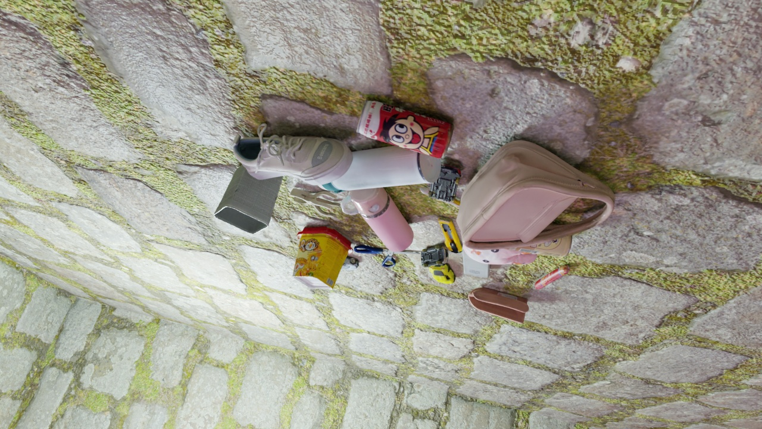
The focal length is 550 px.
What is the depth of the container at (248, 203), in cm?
106.7
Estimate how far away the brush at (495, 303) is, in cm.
134.6
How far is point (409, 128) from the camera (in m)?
0.765
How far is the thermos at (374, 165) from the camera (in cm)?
90.6
